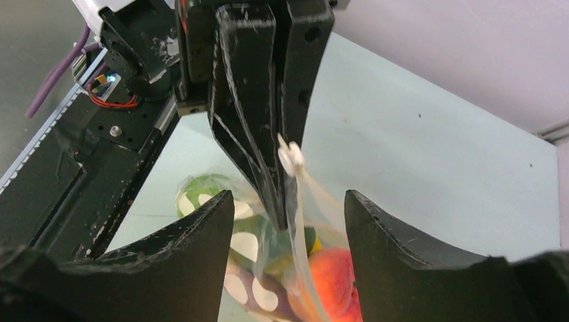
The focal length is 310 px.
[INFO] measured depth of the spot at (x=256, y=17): 11.9 cm
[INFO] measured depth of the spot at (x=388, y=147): 53.3 cm
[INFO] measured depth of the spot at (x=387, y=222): 9.9 cm
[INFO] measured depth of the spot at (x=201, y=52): 14.1 cm
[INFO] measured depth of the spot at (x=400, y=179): 51.8 cm
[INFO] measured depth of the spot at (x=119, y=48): 32.1 cm
